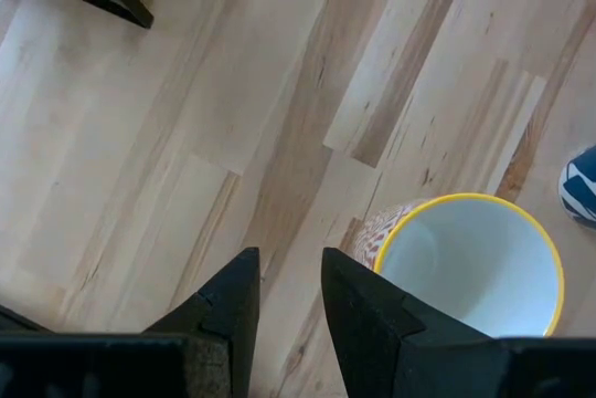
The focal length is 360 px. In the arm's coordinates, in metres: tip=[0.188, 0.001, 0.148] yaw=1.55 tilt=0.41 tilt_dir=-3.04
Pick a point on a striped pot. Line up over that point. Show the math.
Striped pot: at (587, 173)
Going straight down, the gripper lands at: (288, 240)
Gap right in the image ≈ 0.195 m
Gap up in the image ≈ 0.045 m
Image right, in the arm's axes = (cos(yaw), sin(yaw)) = (cos(1.55), sin(1.55)) = (0.021, 1.000)
Image up, in the arm's axes = (-sin(yaw), cos(yaw)) = (-1.000, 0.021)
Move = gap right × image right + gap up × image up = 0.195 × (0.021, 1.000) + 0.045 × (-1.000, 0.021) = (-0.041, 0.196) m
New position = tip + move = (0.188, 0.001) + (-0.041, 0.196) = (0.147, 0.197) m
Length of the move = √((-0.041)² + 0.196²) = 0.200 m
Lined up before moving (within 0.02 m)? 0.200 ≥ 0.02, so no
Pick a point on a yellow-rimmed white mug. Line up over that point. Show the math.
Yellow-rimmed white mug: at (457, 247)
Going straight down, the gripper lands at: (288, 240)
Gap right in the image ≈ 0.124 m
Gap up in the image ≈ -0.004 m
Image right, in the arm's axes = (cos(yaw), sin(yaw)) = (cos(1.55), sin(1.55)) = (0.021, 1.000)
Image up, in the arm's axes = (-sin(yaw), cos(yaw)) = (-1.000, 0.021)
Move = gap right × image right + gap up × image up = 0.124 × (0.021, 1.000) + (-0.004) × (-1.000, 0.021) = (0.007, 0.124) m
New position = tip + move = (0.188, 0.001) + (0.007, 0.124) = (0.195, 0.125) m
Length of the move = √(0.007² + 0.124²) = 0.124 m
Lined up before moving (within 0.02 m)? 0.124 ≥ 0.02, so no
